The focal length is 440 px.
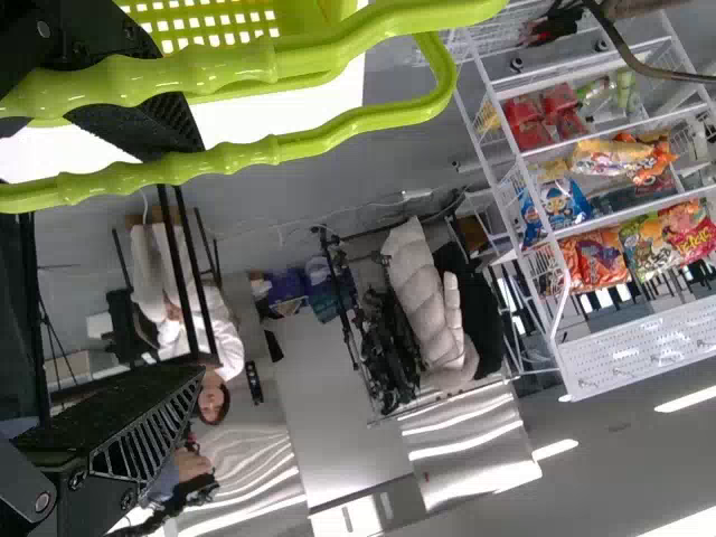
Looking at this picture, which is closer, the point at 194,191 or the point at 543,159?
the point at 543,159

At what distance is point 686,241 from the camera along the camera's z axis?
1551 mm

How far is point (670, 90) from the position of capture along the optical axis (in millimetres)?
2818

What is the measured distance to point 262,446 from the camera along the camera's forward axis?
356.2cm

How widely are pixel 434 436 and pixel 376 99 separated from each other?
8.967 feet

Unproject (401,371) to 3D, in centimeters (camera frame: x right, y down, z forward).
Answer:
(31.9, 78.2, 319.0)

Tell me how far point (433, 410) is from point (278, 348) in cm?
195.7

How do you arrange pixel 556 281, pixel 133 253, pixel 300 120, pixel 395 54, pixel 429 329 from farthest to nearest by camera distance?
1. pixel 429 329
2. pixel 133 253
3. pixel 395 54
4. pixel 556 281
5. pixel 300 120

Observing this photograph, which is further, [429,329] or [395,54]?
[429,329]

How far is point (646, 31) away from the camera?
204.4 cm

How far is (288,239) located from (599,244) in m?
2.43

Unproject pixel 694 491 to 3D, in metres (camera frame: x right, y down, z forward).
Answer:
(2.531, 1.710, 3.273)

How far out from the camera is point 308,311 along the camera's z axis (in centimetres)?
496.2

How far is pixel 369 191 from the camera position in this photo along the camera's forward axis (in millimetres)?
3083

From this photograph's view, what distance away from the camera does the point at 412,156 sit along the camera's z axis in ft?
9.03

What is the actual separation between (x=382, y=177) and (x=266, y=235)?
990 mm

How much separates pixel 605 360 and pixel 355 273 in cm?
226.8

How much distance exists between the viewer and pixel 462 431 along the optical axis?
3.62 m

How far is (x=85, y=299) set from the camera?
11.271 feet

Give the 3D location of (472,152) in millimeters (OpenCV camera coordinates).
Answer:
(775, -749, 2945)

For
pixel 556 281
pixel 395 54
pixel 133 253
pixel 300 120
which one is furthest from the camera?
pixel 133 253

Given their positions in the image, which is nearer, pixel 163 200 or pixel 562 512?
pixel 163 200

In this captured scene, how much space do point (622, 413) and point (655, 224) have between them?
17.057 feet
